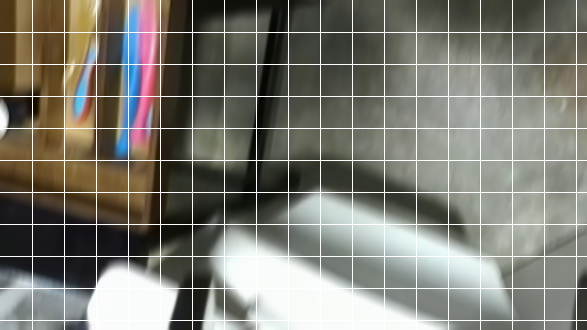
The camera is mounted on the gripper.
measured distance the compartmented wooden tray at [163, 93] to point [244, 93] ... 78.6 centimetres.
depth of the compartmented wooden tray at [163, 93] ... 74.7 centimetres.
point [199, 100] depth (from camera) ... 155.7 centimetres.
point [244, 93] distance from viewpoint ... 152.8 centimetres.
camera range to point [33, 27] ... 79.4 centimetres.
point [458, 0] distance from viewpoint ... 141.0 centimetres.
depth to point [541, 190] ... 147.0 centimetres.
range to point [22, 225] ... 87.6 centimetres.
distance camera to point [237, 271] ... 73.7 centimetres.
